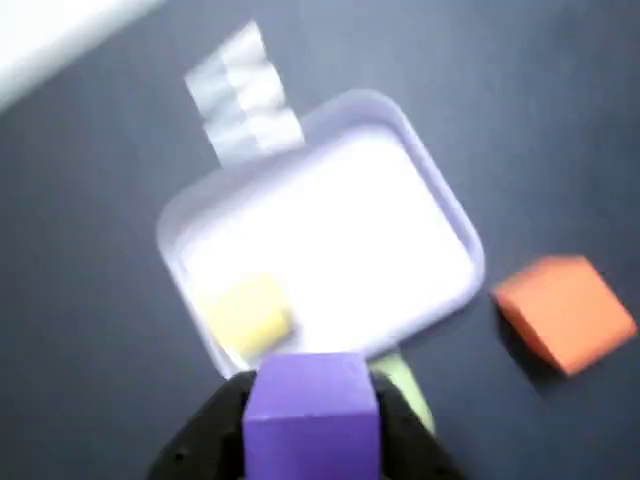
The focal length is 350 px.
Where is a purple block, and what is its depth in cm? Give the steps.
Location: (312, 410)
Edge pixels: (243, 416), (380, 416)
Apparent span = 380 - 243 = 137 px
Physical span ≈ 3.1 cm
Depth = focal length × physical span / apparent span = 350 × 3.1 / 137 = 7.9 cm
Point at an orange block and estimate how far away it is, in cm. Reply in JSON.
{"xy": [565, 311], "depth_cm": 12.9}
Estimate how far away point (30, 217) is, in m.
0.184
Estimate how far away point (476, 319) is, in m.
0.159
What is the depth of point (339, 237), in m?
0.166
